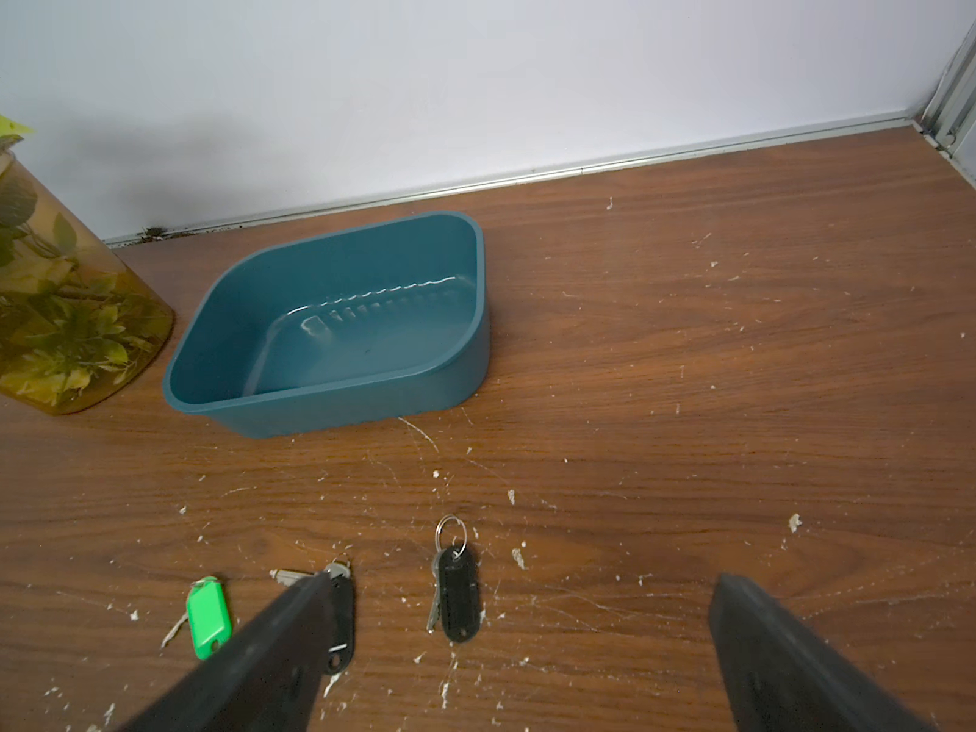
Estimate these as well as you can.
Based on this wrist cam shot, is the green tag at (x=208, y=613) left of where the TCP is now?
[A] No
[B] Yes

[B] Yes

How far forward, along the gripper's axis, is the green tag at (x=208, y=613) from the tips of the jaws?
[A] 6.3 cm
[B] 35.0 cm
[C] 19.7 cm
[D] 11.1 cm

[D] 11.1 cm

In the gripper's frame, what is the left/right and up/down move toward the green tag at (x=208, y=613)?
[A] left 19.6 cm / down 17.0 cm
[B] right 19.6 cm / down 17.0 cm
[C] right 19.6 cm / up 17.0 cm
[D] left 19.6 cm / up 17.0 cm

[A] left 19.6 cm / down 17.0 cm

